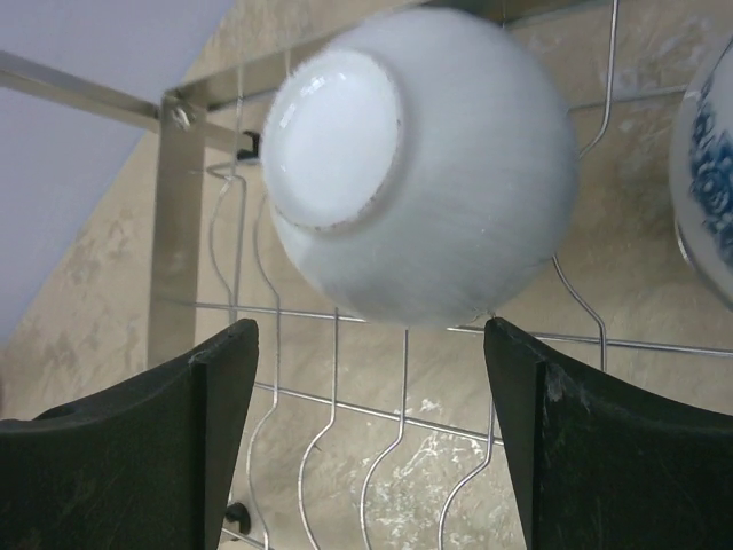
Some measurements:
**Question:** What's the depth to the surface at column 483, row 481, in mm? A rough figure will do.
**Answer:** 217

**Question:** what depth is the plain white round bowl at column 417, row 160 at
Measure in mm. A rough figure will do.
**Answer:** 114

**Question:** distance camera the surface at column 170, row 62
Measure in mm. A rough figure will do.
**Answer:** 361

**Question:** Estimate the distance that separates the plain white round bowl at column 417, row 160 and the surface at column 53, row 79. Measure in mm. A rough figure will do.
**Answer:** 201

**Question:** Could you estimate how much farther the surface at column 53, row 79 is from the camera than the surface at column 475, row 89, in mm? A rough figure will do.
**Answer:** 94

**Question:** Estimate the camera's range to the surface at column 660, row 158. Measure in mm. A rough figure will do.
**Answer:** 181

**Question:** Compare the surface at column 285, row 384 with the surface at column 152, row 360: which one is closer to the camera?
**Answer:** surface at column 152, row 360

**Question:** Estimate the distance that separates the surface at column 483, row 481 and the surface at column 475, row 89. Measure in mm. A rough figure will do.
**Answer:** 180

